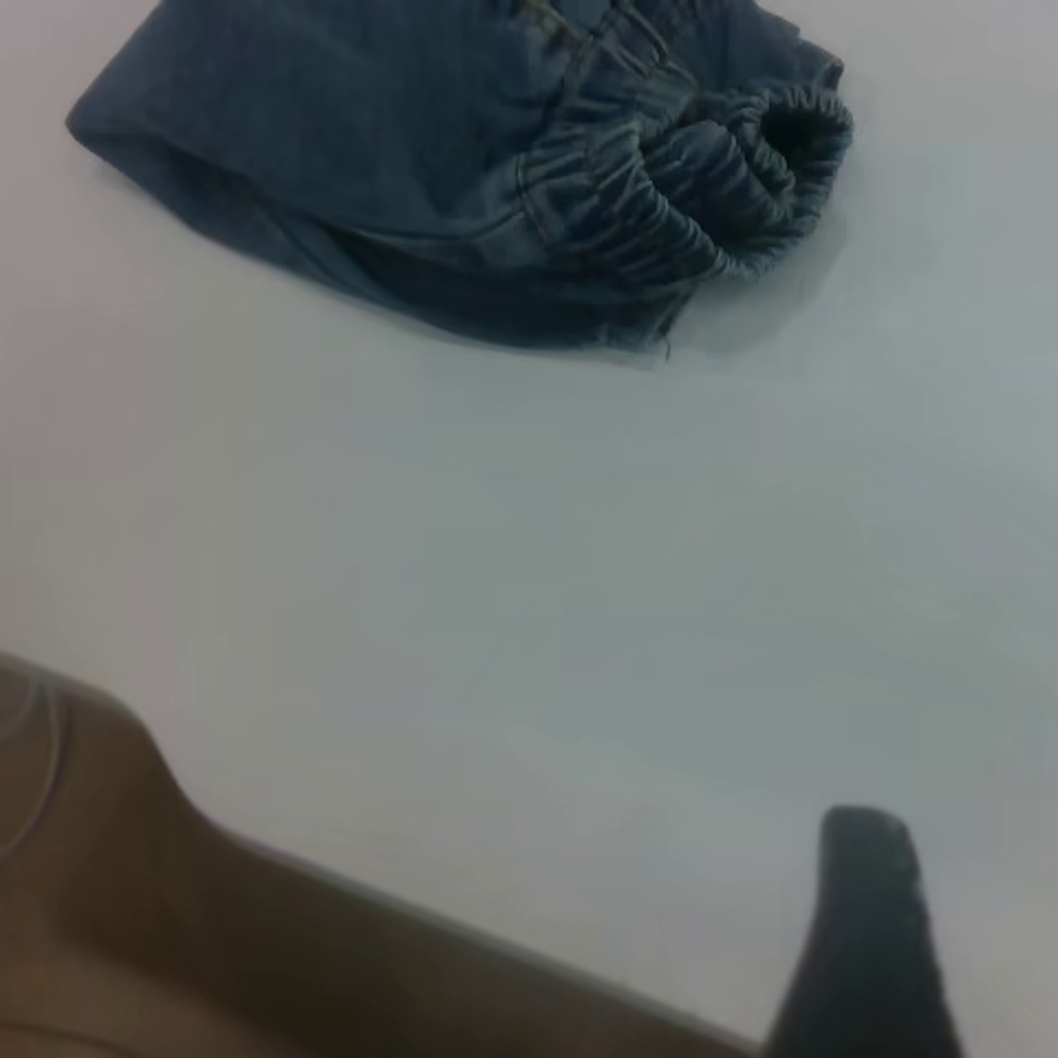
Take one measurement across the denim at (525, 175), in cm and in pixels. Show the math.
Physical span ≈ 27.9 cm
Opposite edges: (126, 175), (834, 175)
Span in pixels = 834 - 126 = 708 px
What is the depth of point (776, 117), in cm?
47.9
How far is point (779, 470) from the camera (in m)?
0.479
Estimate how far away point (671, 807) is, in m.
0.420
